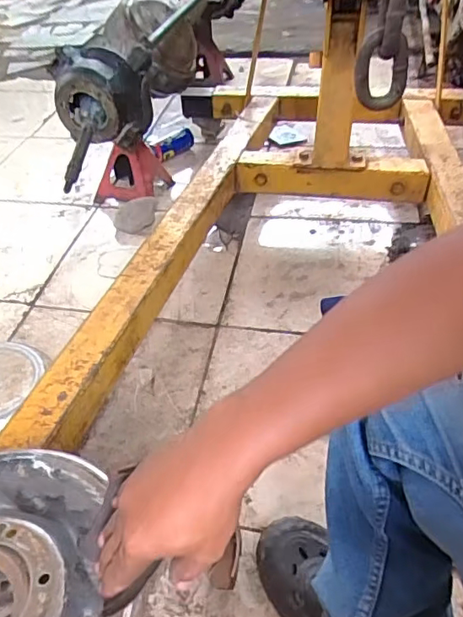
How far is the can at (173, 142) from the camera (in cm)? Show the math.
Edge pixels: (155, 154), (194, 136)
Actual size ≈ 13.1 cm
Size in the image = √((194 - 155)² + (154 - 136)²) = 43 px
Focal length ≈ 540 px
Distance = focal length · actual size / size in the image = 540 · 13.1 / 43 = 164.5 cm
